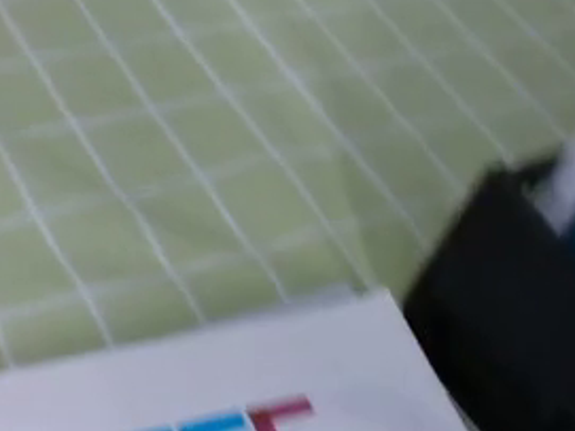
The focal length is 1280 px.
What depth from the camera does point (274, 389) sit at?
0.47 m

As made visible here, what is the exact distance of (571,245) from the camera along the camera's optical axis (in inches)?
19.32

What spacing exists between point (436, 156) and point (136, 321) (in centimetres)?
18.7

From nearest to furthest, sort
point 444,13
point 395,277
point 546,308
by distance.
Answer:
point 546,308 < point 395,277 < point 444,13

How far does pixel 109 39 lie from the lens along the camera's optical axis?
614mm

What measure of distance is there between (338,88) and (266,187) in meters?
0.09

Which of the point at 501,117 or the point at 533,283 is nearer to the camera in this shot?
the point at 533,283

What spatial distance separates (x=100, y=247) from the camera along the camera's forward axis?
51.9cm

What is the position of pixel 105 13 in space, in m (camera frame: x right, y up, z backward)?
(-0.090, 0.100, -0.626)

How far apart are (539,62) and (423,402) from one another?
0.864 feet

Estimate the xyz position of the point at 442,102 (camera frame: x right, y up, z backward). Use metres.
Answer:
(0.077, 0.056, -0.642)

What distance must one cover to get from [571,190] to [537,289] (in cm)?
4.9

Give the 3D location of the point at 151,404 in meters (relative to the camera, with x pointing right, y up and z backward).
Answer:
(-0.049, -0.068, -0.456)

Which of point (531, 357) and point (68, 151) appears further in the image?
point (68, 151)

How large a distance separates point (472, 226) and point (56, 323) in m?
0.16

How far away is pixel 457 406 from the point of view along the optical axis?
50.6 cm

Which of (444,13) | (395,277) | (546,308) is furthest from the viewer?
(444,13)

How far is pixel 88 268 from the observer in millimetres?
509

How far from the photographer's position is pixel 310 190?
0.57 m

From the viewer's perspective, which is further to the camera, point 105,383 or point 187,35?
point 187,35

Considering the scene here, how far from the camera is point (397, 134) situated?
61.7 centimetres

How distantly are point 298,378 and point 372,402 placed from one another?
0.03m

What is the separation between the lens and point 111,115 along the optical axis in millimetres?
576
